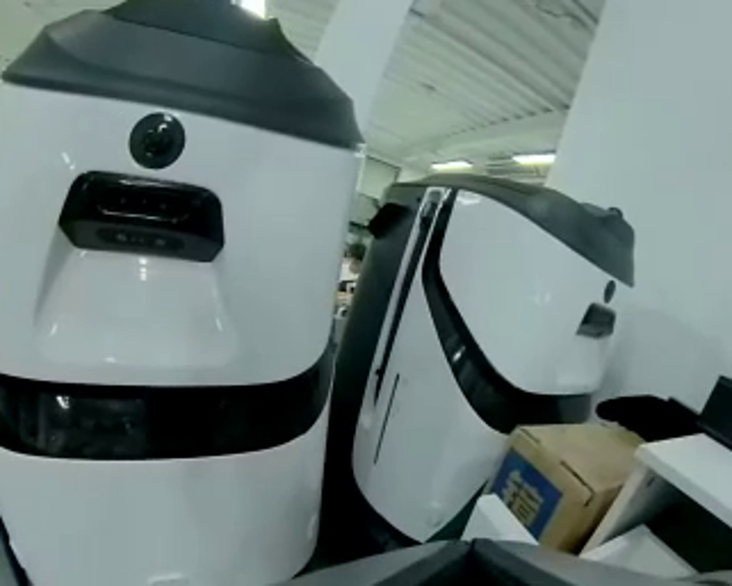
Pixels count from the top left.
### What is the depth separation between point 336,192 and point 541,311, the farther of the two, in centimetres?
Roughly 11.8 centimetres

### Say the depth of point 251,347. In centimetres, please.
Roughly 41.8 centimetres

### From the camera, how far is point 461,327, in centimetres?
Roughly 63.7 centimetres

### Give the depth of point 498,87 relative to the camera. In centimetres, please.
Roughly 300.4 centimetres

